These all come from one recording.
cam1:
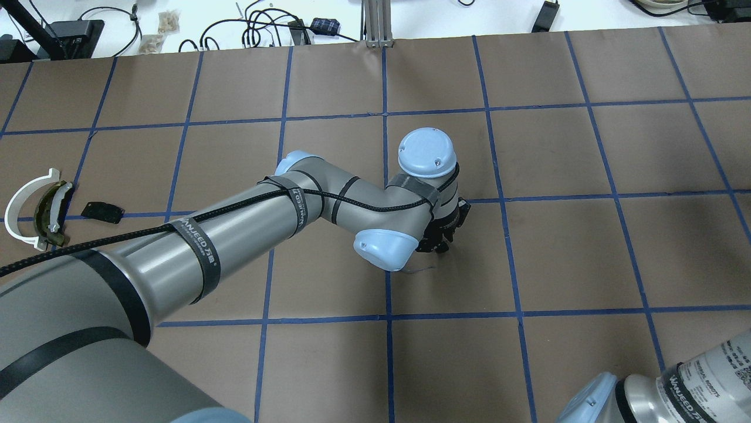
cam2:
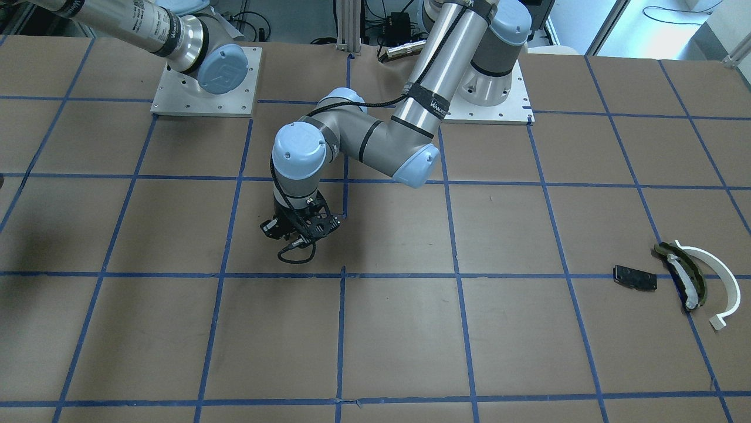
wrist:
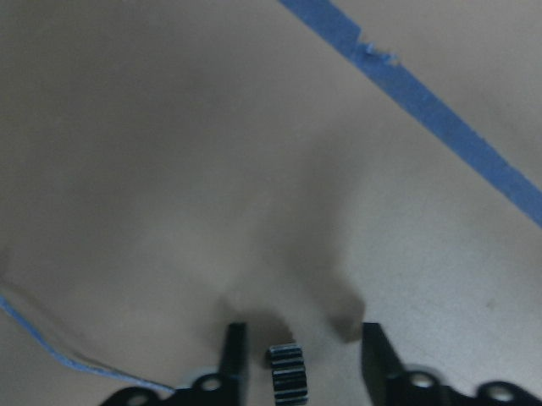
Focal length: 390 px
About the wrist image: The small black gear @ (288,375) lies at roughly 149 mm from the camera.
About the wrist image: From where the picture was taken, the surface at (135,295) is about 147 mm away.
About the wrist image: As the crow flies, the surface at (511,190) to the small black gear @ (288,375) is 109 mm.
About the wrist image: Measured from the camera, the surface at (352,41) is 127 mm away.
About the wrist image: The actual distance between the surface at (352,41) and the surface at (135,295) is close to 118 mm.
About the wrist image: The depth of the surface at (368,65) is 130 mm.
